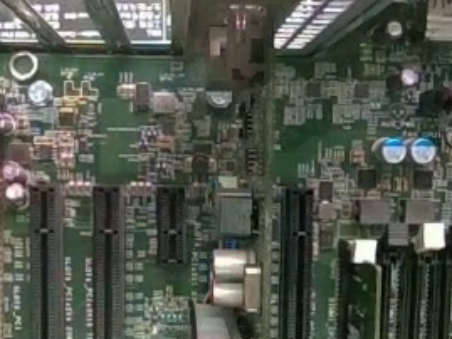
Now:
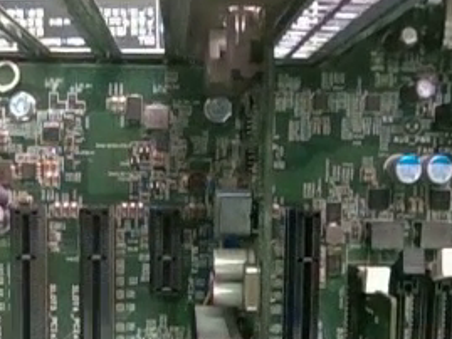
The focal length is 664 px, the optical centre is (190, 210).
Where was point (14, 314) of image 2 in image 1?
[32, 283]
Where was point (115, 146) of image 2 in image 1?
[125, 130]
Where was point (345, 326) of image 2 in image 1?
[336, 296]
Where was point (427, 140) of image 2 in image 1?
[412, 124]
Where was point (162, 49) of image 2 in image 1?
[168, 41]
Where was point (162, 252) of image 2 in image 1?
[168, 227]
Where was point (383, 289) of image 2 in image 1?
[371, 259]
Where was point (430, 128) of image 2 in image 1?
[415, 113]
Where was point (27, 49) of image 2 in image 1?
[45, 40]
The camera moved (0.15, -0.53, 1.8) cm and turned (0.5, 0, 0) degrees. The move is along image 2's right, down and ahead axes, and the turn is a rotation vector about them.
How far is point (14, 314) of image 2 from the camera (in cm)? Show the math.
Match in image 1: (32, 283)
Lens distortion: small
With the camera's turn undone = (32, 283) rotated by (-0.5, 0, 0) degrees = (32, 289)
Shift in y = 289 − 314 = -25 px
Pixels from centre = 289 − 210 = 79 px
Depth = (focal length × move down − pixels from centre × move ahead) / shift = (664 × (-0.53) − 79 × 1.8) / (-25) = (-351.92 − 142.2) / (-25) = -494.12 / (-25) = 19.8 cm
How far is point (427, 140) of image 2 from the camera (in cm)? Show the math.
Match in image 1: (412, 124)
Lens distortion: small
With the camera's turn undone = (412, 124) rotated by (-0.5, 0, 0) degrees = (412, 130)
Shift in x = 412 − 427 = -15 px
Pixels from centre = 412 − 190 = 222 px
Depth = (focal length × move right − pixels from centre × move ahead) / shift = (664 × 0.15 − 222 × 1.8) / (-15) = (99.6 − 399.6) / (-15) = -300 / (-15) = 20.0 cm
